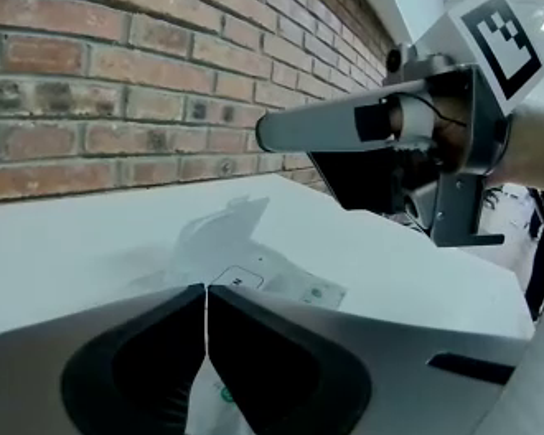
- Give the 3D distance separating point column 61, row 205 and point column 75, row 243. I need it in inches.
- 4.0 in
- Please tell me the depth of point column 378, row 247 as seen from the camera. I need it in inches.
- 17.8 in
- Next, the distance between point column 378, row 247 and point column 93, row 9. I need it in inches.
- 23.5 in
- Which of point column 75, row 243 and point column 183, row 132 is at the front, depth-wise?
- point column 75, row 243
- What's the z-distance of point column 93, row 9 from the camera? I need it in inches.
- 8.1 in
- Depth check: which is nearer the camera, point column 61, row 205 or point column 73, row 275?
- point column 73, row 275
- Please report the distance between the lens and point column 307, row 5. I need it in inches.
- 22.1 in
